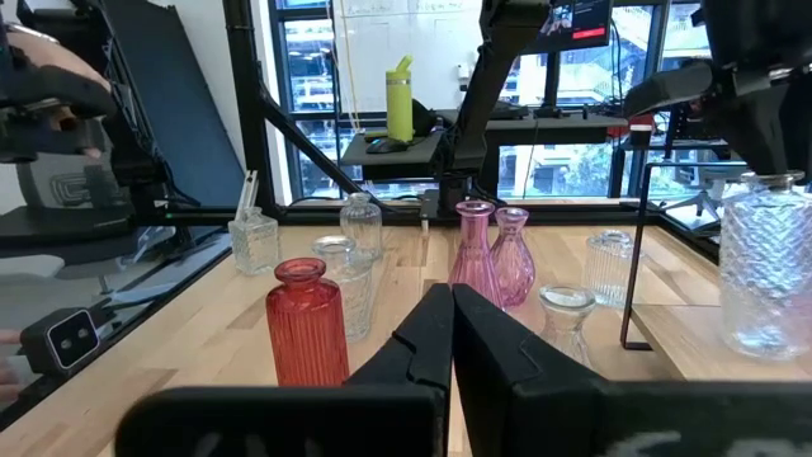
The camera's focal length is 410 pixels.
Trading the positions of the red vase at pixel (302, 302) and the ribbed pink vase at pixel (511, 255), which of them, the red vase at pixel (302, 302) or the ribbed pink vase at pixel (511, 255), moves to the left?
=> The ribbed pink vase.
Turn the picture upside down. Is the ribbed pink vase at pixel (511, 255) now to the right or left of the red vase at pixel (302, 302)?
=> Left.
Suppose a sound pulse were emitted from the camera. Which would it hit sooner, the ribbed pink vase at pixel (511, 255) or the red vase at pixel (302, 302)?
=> The red vase.
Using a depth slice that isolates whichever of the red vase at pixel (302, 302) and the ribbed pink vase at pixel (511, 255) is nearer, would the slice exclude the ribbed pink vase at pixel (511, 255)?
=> Yes.
